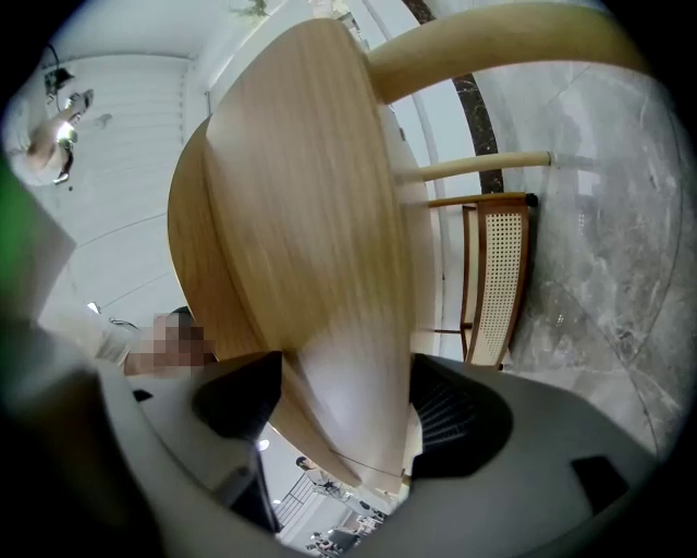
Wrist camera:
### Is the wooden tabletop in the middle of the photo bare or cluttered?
The wooden tabletop is bare.

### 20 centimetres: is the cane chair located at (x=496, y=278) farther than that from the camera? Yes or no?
yes

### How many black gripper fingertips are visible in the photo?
Two fingertips

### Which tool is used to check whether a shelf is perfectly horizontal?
A spirit level

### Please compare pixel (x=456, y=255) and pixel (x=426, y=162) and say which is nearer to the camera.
pixel (x=426, y=162)

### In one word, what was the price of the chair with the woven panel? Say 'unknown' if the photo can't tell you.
Unknown

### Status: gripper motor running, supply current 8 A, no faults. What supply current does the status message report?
The reported supply current is 8 A.

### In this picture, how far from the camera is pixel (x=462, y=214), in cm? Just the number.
57.9

